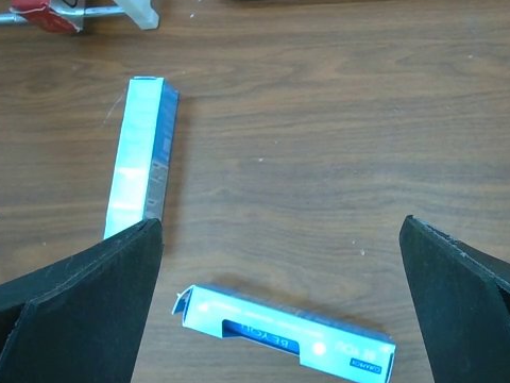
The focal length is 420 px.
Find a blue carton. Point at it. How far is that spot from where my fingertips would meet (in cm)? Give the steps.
Where the fingertips would meet: at (279, 227), depth ≈ 14.9 cm
Blue carton: at (337, 348), depth ≈ 30.2 cm
Ahead = object depth - fingertip depth = 30.2 - 14.9 = 15.3 cm
Right of the fingertips ≈ 4.0 cm
Down from the fingertips ≈ 10.6 cm
Total distance = sqrt(ahead^2 + right^2 + down^2) = sqrt(15.3^2 + 4.0^2 + 10.6^2) = 19.0 cm
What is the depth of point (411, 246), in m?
0.139
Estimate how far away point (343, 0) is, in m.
0.394
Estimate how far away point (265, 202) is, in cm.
37.0
